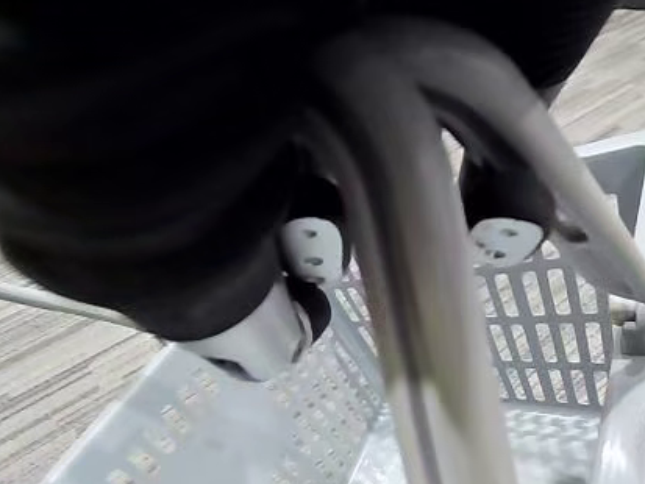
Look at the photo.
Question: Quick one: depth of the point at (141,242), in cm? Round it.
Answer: The depth is 7 cm.

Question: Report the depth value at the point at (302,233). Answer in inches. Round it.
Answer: I'd say 4 in.

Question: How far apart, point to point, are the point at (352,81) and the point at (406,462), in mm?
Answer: That's roughly 58 mm.

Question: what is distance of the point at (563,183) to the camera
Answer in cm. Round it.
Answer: It's roughly 9 cm from the lens.

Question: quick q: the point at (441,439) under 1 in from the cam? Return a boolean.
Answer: false

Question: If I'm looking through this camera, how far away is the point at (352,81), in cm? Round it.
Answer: Around 7 cm.

